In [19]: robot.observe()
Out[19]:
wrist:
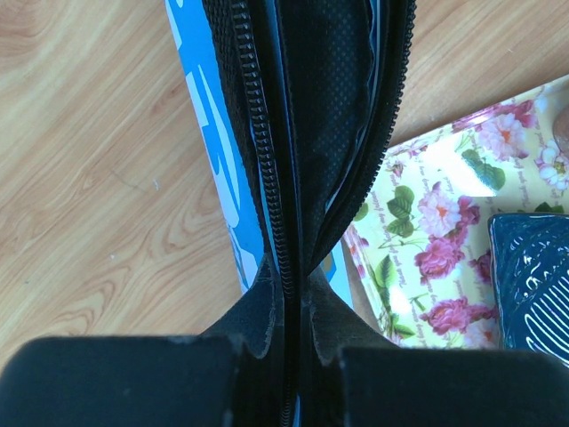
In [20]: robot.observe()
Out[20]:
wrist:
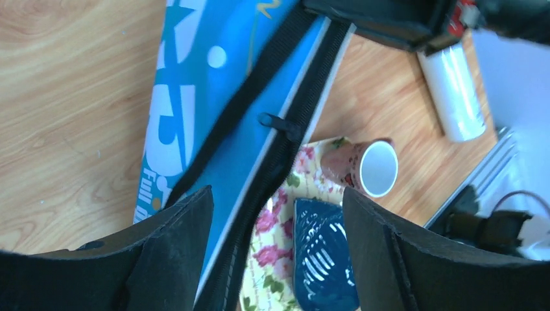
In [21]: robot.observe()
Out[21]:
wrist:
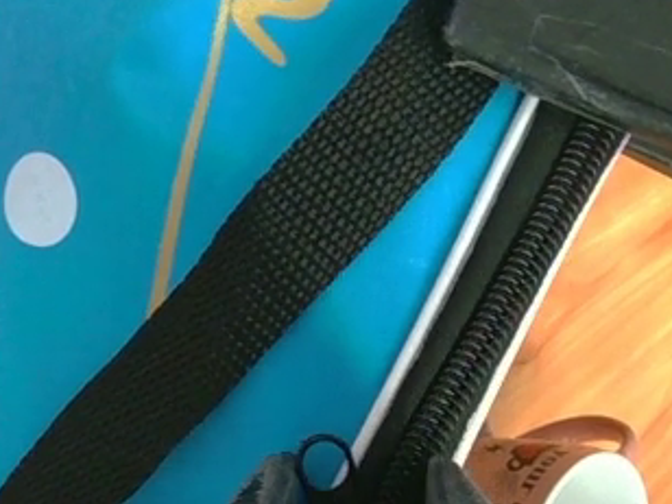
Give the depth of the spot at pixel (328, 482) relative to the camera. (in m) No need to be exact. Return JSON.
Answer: {"estimate_m": 0.14}
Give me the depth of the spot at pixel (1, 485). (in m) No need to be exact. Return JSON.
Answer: {"estimate_m": 0.17}
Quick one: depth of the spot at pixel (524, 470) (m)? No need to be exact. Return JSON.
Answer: {"estimate_m": 0.31}
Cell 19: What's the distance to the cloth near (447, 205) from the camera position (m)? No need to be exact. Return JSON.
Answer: {"estimate_m": 0.27}
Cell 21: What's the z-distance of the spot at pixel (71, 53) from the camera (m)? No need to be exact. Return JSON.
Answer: {"estimate_m": 0.17}
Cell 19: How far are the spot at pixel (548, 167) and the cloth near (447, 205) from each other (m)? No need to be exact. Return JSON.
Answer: {"estimate_m": 0.07}
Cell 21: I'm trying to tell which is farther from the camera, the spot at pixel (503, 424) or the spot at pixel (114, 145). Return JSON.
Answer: {"estimate": "spot at pixel (503, 424)"}
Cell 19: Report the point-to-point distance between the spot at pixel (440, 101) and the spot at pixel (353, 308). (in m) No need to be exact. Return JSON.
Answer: {"estimate_m": 0.16}
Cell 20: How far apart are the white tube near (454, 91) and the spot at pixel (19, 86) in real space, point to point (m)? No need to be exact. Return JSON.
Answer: {"estimate_m": 0.58}
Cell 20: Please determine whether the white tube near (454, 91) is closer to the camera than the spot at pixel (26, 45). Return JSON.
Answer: {"estimate": false}
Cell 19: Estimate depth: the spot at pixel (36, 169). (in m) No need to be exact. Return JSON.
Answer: {"estimate_m": 0.27}
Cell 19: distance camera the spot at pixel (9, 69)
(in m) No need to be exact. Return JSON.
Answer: {"estimate_m": 0.26}
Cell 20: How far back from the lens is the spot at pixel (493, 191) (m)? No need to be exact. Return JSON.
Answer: {"estimate_m": 0.66}
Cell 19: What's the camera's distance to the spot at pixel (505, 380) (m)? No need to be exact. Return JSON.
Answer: {"estimate_m": 0.03}
